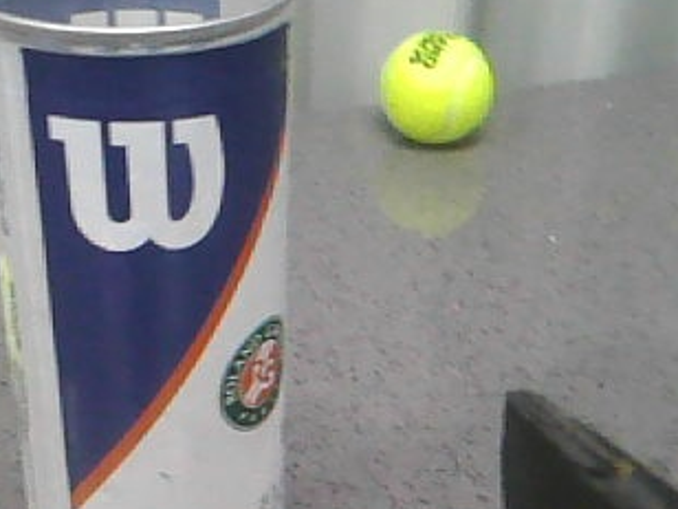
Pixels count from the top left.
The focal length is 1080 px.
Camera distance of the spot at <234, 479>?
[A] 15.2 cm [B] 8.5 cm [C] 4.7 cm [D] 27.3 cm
D

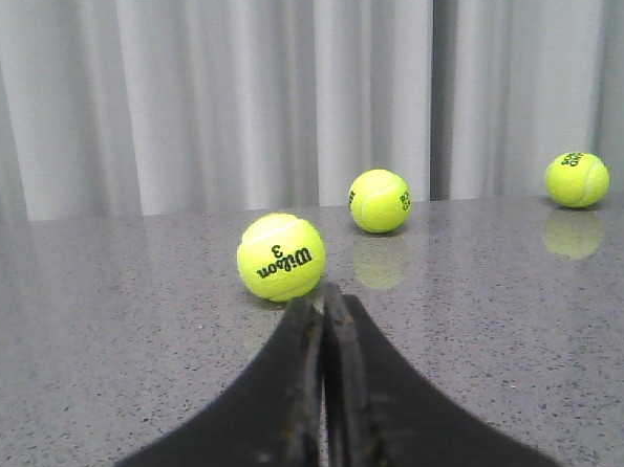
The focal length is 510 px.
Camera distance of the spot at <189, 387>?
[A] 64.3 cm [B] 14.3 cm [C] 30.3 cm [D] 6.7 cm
C

